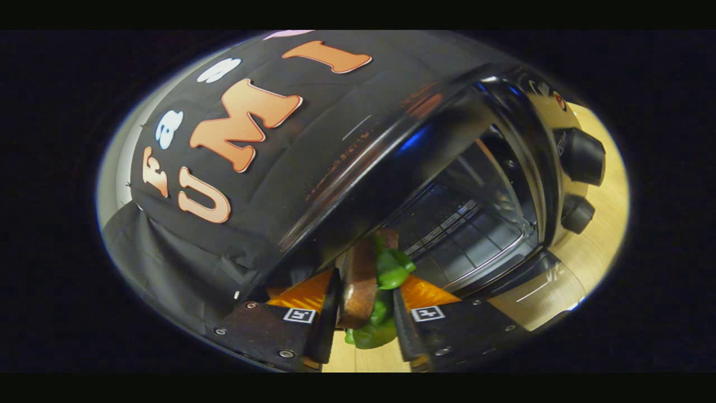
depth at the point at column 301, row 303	9 cm
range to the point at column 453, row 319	6 cm
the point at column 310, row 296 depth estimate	10 cm
